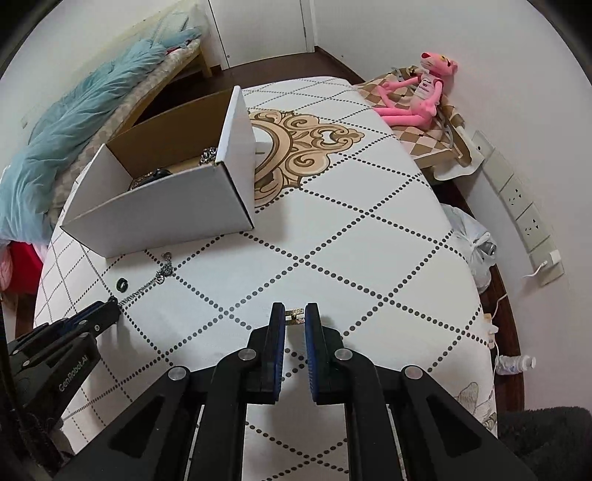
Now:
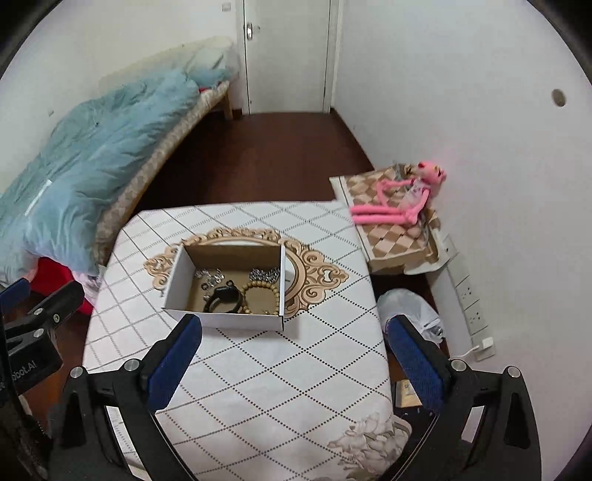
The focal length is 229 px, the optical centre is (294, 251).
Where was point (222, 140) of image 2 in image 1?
[203, 95]
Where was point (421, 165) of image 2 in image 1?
[425, 55]
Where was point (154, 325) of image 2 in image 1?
[81, 271]
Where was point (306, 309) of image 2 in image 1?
[297, 185]
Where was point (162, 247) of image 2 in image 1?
hidden
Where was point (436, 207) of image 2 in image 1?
[454, 103]
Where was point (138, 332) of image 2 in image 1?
[67, 287]
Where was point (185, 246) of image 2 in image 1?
[108, 145]
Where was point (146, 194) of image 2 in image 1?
hidden
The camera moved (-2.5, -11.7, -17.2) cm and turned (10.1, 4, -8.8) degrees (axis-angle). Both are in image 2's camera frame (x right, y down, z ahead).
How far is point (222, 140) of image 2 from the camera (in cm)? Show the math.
Same point in image 1: (203, 95)
Lens distortion: too large to triangulate
Depth ≈ 164.3 cm
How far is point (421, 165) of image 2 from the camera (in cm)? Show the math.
Same point in image 1: (425, 55)
Lens distortion: too large to triangulate
Depth ≈ 66.4 cm
